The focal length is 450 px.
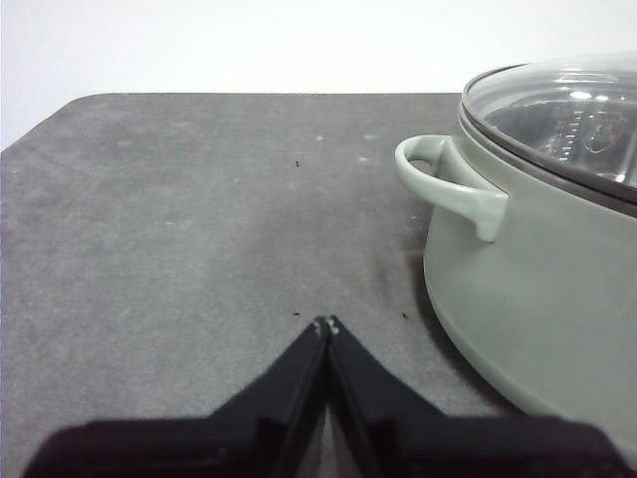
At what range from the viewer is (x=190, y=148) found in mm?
538

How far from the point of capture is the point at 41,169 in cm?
48.3

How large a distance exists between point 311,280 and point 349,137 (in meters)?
0.29

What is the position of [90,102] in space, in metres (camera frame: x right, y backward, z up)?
(-0.355, -0.684, 0.207)

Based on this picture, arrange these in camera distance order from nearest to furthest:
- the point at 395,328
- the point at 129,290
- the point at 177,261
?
the point at 395,328 → the point at 129,290 → the point at 177,261

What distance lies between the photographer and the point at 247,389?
8.9 cm

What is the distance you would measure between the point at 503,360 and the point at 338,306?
0.393 ft

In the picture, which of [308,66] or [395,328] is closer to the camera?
[395,328]

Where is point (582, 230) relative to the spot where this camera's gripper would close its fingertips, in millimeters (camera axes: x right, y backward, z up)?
(97, -38, 30)

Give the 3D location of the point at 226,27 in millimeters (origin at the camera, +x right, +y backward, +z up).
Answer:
(-150, -682, 319)

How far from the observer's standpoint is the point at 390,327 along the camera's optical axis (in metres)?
0.30

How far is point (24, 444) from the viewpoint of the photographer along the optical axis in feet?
0.74

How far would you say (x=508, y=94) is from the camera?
0.29m

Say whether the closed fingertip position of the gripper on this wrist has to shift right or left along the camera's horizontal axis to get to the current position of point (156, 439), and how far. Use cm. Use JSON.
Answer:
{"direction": "left", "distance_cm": 2.0}

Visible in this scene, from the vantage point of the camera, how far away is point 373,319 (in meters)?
0.30

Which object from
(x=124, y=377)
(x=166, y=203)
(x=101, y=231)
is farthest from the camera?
(x=166, y=203)

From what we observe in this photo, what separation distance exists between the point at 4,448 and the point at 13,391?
3.6 cm

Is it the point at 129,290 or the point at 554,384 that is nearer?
the point at 554,384

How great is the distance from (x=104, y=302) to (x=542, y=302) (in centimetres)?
27.2

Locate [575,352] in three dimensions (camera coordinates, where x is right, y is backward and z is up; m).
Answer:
(0.105, -0.191, -0.047)

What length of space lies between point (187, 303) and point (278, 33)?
52.4cm

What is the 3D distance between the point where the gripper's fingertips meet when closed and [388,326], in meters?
0.17

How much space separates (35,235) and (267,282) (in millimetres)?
206

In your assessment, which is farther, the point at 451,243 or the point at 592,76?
the point at 592,76

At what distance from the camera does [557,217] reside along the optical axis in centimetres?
17.8

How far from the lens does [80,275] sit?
33.5 cm

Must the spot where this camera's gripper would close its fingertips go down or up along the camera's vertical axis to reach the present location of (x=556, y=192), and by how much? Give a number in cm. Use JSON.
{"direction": "up", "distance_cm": 4.5}
